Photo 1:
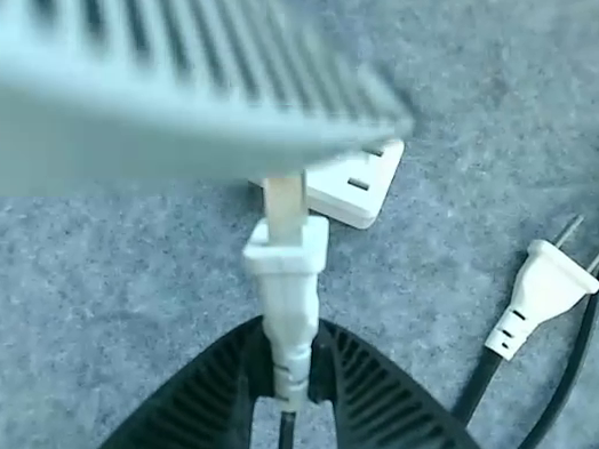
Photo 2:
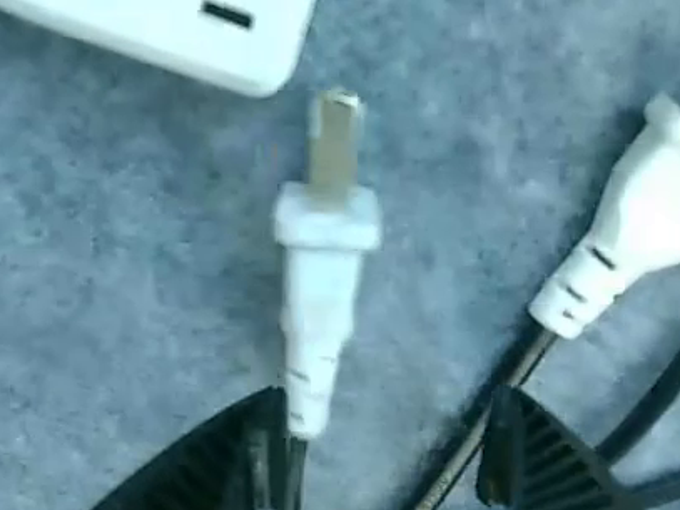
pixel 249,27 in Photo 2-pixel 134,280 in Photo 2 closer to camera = pixel 249,27 in Photo 2
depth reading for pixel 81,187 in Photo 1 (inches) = 7.0
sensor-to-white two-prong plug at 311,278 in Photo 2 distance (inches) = 4.6
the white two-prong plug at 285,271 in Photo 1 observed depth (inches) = 4.1
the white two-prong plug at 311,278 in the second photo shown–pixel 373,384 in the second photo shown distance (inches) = 1.0
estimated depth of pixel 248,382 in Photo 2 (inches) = 5.2
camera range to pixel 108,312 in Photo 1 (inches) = 6.7
